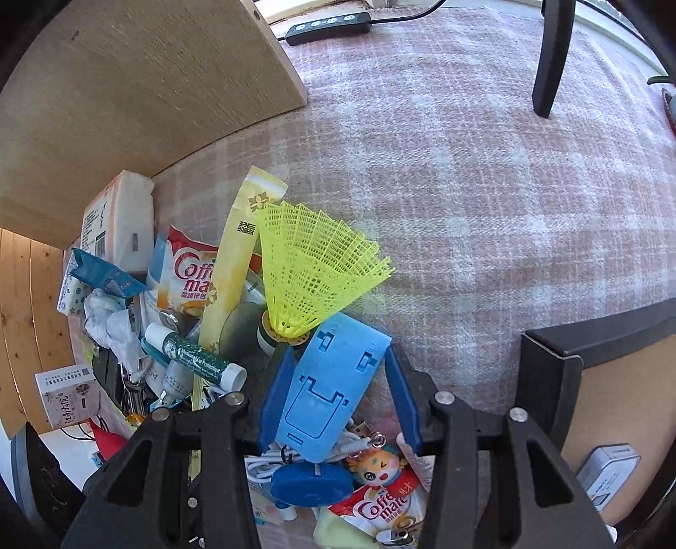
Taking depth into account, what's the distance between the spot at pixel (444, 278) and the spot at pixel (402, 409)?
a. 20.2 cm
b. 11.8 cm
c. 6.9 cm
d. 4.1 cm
c
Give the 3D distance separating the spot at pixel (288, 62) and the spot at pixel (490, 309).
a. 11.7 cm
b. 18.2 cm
b
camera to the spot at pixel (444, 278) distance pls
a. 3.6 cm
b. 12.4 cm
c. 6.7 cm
b
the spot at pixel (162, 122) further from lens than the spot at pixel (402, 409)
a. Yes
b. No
a
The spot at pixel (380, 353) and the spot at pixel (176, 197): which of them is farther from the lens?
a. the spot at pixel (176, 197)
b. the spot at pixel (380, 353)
a
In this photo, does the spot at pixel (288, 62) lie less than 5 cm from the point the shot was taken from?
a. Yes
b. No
b
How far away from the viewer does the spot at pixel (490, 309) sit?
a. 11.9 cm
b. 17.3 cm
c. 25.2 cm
a
